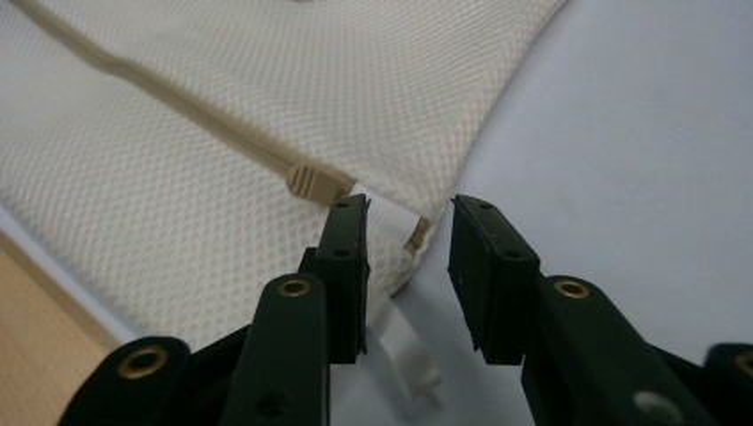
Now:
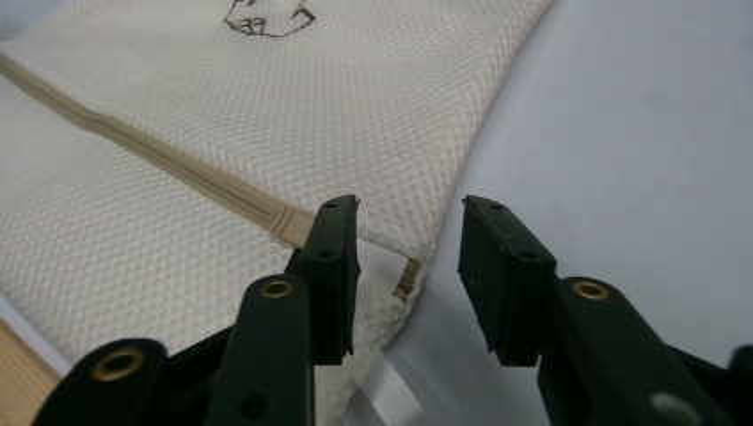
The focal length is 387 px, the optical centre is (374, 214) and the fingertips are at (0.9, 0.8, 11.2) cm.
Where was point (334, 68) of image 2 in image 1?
[358, 37]
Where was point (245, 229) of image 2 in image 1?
[265, 177]
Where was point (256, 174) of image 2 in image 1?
[278, 127]
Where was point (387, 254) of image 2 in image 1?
[400, 211]
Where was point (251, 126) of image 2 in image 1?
[274, 82]
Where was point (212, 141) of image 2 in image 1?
[235, 92]
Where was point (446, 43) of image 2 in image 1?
[469, 23]
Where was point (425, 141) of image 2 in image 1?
[442, 112]
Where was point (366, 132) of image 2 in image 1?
[386, 99]
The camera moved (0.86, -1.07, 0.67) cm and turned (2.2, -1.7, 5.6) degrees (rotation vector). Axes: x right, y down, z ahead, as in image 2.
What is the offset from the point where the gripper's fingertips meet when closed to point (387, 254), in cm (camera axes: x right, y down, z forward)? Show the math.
Match in image 1: (400, 211)
Lens distortion: small
With the camera's turn undone = (400, 211) rotated by (-2.2, 1.7, -5.6) degrees = (412, 223)
Disparity in y = 223 - 254 = -31 px
Pixels from centre = 223 - 214 = 9 px
Depth = (focal length * move down - pixels from centre * move ahead) / disparity = (387 * (-1.07) - 9 * 0.67) / (-31) = (-414.09 - 6.03) / (-31) = -420.12 / (-31) = 13.6 cm
Right of the camera = (x - centre x) * depth / focal length = (387 - 374) * 13.6 / 387 = 0.5 cm
Down from the camera = (y - centre y) * depth / focal length = (254 - 214) * 13.6 / 387 = 1.4 cm
From the fingertips = (right, down, depth) - fingertips = (0.5, 1.4, 13.6) - (0.9, 0.8, 11.2) = (-0.4, 0.6, 2.4) cm
Would the fingertips close on that exact spot? no
